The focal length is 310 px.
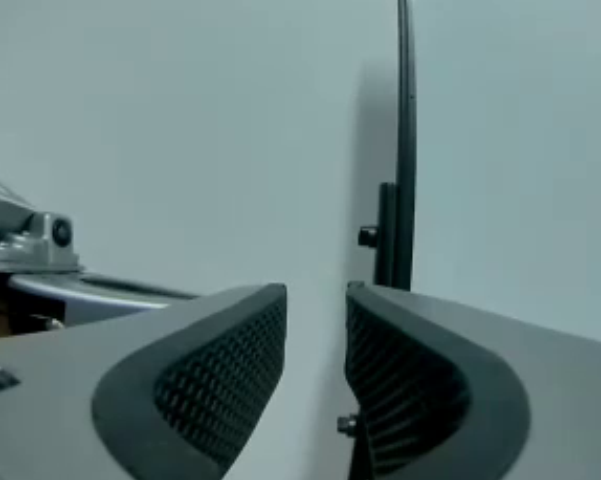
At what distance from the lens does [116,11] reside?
0.748 m

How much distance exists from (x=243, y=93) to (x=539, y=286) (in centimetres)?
67.3

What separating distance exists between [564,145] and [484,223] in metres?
0.153

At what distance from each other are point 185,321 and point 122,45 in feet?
3.239

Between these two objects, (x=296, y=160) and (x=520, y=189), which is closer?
(x=520, y=189)

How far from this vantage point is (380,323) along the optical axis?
96mm

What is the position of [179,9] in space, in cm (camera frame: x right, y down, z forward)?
(-37.2, -63.4, 71.9)

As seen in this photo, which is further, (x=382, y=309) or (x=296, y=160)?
(x=296, y=160)

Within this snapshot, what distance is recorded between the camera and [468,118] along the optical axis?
12.65 inches

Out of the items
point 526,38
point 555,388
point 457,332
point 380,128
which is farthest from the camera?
point 380,128

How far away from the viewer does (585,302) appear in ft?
0.982

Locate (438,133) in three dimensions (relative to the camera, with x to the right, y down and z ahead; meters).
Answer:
(0.158, -0.114, 0.325)

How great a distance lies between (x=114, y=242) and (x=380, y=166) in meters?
0.622

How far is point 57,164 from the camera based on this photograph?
735mm

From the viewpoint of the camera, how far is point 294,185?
65.7 centimetres

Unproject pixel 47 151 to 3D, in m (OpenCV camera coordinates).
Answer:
(-0.710, -0.192, 0.741)

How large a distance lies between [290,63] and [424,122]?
1.563 feet

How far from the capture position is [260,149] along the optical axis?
0.668 meters

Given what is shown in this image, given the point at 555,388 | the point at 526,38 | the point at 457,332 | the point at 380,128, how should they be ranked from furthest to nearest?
the point at 380,128
the point at 526,38
the point at 457,332
the point at 555,388

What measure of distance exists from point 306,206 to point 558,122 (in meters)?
0.468

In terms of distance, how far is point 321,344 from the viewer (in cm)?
64.0

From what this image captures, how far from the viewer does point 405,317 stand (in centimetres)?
9.2

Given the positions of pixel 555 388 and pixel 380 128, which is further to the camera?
pixel 380 128
